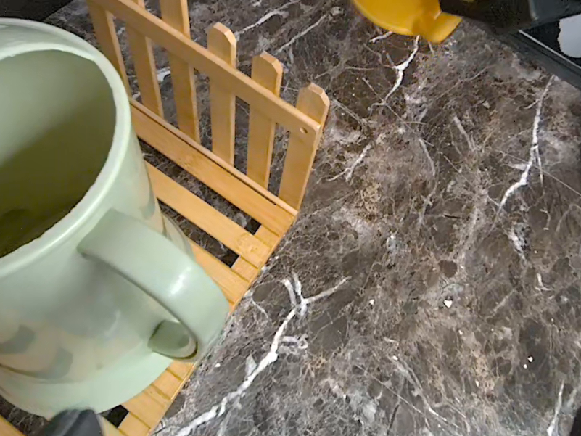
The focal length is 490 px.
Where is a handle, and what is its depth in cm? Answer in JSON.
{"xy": [120, 244], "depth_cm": 17.9}
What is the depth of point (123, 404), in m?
0.326
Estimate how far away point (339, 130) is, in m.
0.496
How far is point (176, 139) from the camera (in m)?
0.431
